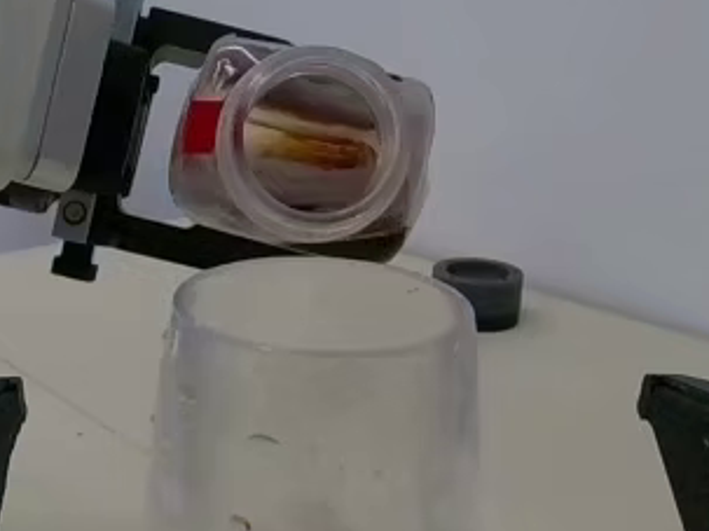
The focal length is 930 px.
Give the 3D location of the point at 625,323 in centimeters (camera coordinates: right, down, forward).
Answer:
(18.7, 4.2, 66.2)

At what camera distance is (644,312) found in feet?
2.191

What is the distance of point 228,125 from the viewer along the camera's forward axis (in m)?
0.183

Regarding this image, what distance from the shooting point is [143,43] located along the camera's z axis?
0.226 m

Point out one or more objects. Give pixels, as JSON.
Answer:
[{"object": "dark round puck", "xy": [480, 291]}]

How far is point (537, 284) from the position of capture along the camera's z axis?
0.706m

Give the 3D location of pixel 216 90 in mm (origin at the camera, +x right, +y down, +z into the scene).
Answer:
(-29, -36, 190)

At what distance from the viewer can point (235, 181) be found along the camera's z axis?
0.186 meters

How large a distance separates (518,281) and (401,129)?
0.431 meters

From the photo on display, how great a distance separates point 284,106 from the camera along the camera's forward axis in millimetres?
185

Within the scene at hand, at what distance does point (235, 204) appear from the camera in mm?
190

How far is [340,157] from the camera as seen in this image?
18.7cm

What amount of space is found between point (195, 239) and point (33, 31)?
0.069 metres
